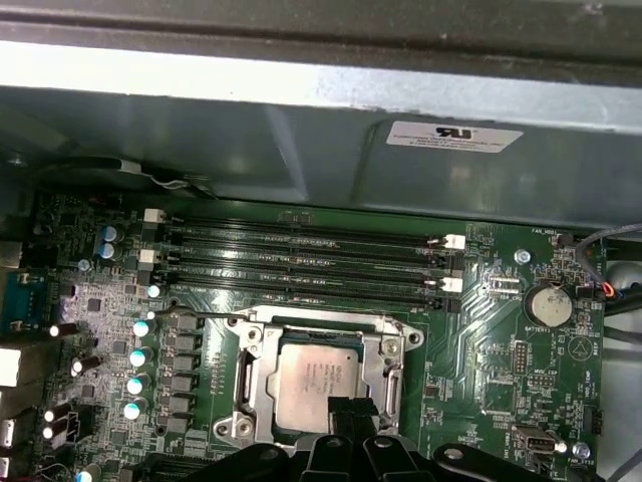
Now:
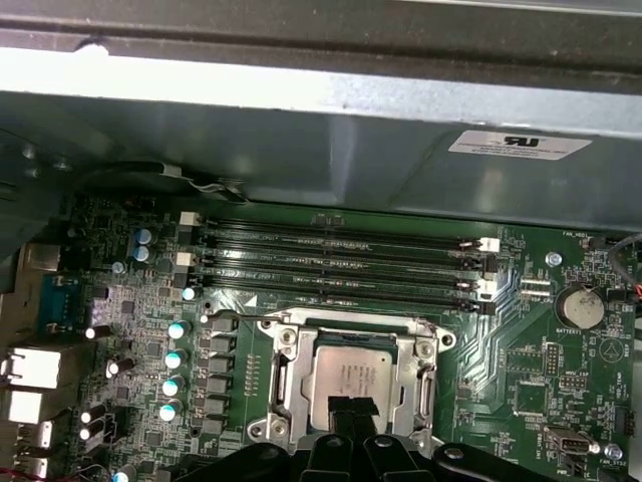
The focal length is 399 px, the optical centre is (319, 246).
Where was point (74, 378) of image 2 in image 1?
[39, 376]
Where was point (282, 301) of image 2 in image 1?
[248, 299]
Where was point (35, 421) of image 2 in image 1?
out of view
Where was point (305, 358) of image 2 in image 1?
[270, 357]
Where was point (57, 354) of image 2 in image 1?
[17, 352]
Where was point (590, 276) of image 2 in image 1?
[559, 274]
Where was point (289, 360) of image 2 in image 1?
[255, 359]
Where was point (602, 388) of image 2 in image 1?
[571, 386]
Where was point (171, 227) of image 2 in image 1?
[138, 224]
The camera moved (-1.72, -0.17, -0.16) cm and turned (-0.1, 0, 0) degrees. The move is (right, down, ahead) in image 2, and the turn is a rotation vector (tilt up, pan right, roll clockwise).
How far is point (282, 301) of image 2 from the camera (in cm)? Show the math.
In image 1: (248, 299)
Lens distortion: small
Without the rotation = (248, 299) rotated by (0.1, 0, 0) degrees = (248, 298)
Disparity in x = 248 - 282 = -34 px
Pixels from centre = 248 - 319 = -71 px
Depth = (focal length × move right - pixels from centre × move ahead) / disparity = (399 × (-1.72) - (-71) × (-0.16)) / (-34) = (-686.28 - 11.36) / (-34) = -697.64 / (-34) = 20.5 cm
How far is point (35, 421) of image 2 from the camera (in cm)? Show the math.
In image 1: out of view, so can't triangulate
Depth by eye ≈ 18.1 cm
